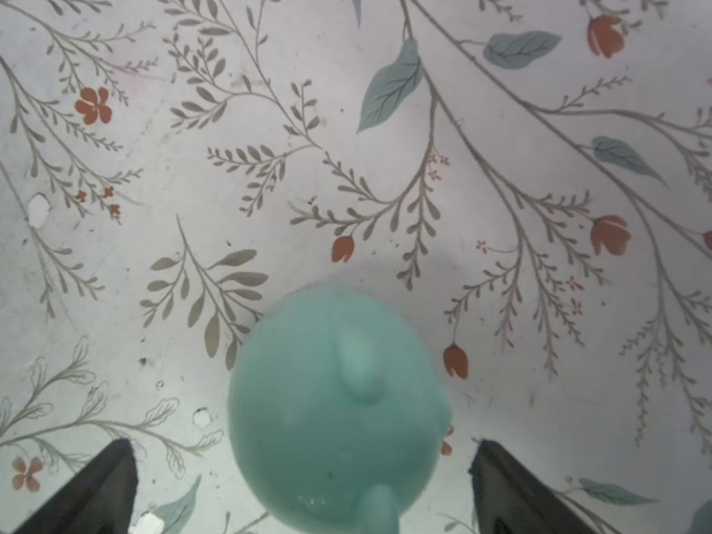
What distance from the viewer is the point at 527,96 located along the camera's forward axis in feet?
0.52

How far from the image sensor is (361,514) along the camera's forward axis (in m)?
0.09

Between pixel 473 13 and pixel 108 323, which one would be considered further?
pixel 473 13

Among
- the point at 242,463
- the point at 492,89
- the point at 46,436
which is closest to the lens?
the point at 242,463

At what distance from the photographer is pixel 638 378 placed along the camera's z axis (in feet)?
0.52

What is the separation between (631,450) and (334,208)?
0.14 metres

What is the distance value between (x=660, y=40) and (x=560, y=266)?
9.6 centimetres

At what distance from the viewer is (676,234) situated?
164mm

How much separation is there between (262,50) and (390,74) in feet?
0.17

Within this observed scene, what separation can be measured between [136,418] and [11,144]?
10.7 cm

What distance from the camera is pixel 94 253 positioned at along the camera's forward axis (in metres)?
0.13

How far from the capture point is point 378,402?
9.3 cm

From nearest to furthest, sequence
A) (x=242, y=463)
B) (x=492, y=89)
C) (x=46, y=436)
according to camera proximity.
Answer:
(x=242, y=463) < (x=46, y=436) < (x=492, y=89)

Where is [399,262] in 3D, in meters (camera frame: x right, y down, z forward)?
(0.015, -0.002, 0.147)

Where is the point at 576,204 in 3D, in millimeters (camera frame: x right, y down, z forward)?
(83, -23, 159)

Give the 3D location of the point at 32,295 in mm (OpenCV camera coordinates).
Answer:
(-119, 10, 125)

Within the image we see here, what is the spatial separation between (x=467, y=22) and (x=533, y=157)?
56 millimetres

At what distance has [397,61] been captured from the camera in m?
0.15

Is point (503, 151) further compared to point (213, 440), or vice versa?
point (503, 151)

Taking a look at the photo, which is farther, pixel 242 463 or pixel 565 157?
pixel 565 157

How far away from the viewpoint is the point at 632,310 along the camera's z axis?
0.16 meters

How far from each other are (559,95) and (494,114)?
27mm

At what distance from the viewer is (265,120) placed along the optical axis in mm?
141
